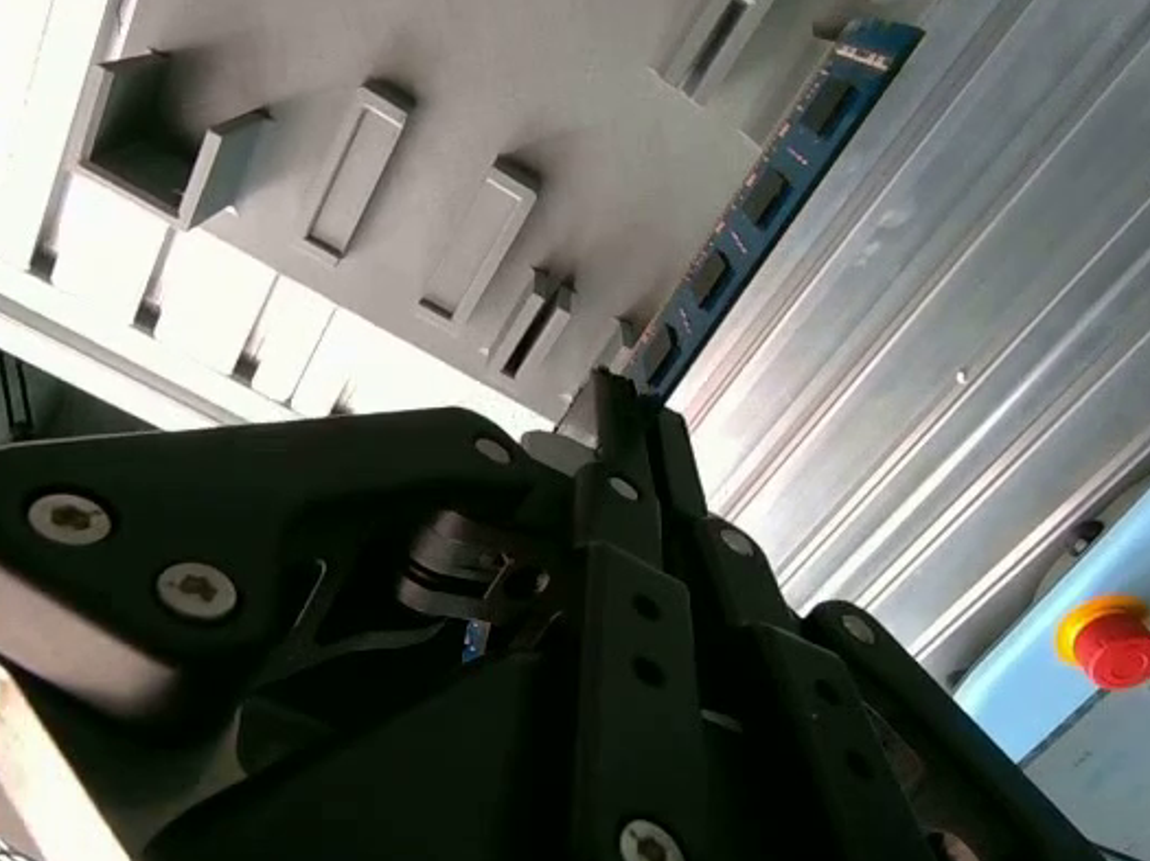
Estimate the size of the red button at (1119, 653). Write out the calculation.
Real span ≈ 3.0 cm
Endpoints: (1088, 622), (1145, 680)
Span in pixels = sqrt((1145 - 1088)^2 + (680 - 622)^2) = 81 px
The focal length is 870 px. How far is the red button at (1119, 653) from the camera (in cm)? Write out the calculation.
Depth = focal length * real span / span in pixels = 870 * 3.0 / 81 = 32.2 cm
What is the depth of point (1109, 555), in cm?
32.9
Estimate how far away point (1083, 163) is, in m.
0.291
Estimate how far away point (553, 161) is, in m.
0.288
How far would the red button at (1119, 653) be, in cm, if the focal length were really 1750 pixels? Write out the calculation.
Depth = focal length * real span / span in pixels = 1750 * 3.0 / 81 = 64.8 cm
